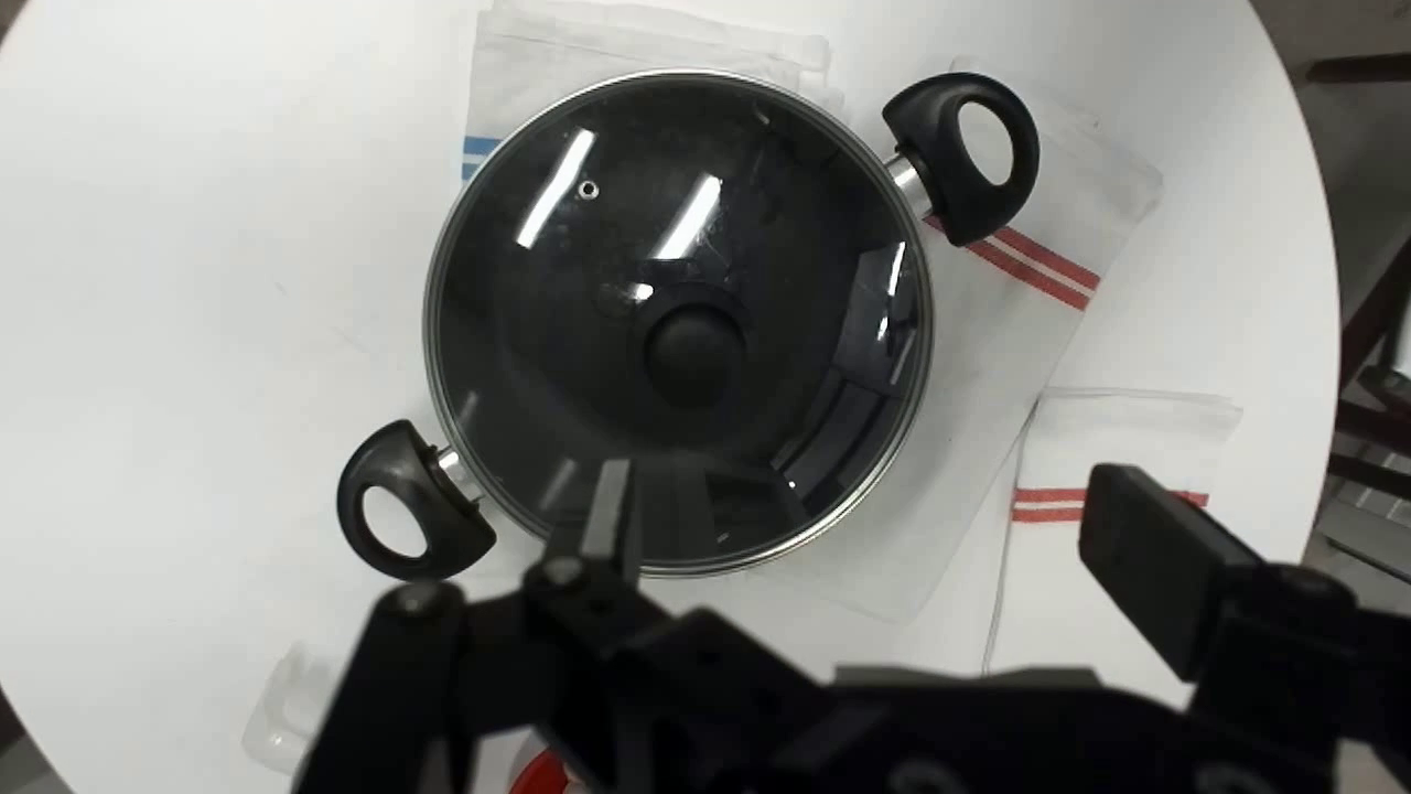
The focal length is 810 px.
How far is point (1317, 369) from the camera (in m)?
0.567
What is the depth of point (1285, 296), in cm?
54.9
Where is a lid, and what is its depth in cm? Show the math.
Position in the image: (678, 293)
Opposite edges: (443, 235), (915, 402)
Size in pixels = √((915 - 443)² + (402 - 235)²) = 501 px
True size ≈ 24.5 cm
Depth = focal length × true size / size in pixels = 810 × 24.5 / 501 = 39.6 cm
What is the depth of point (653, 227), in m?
0.397
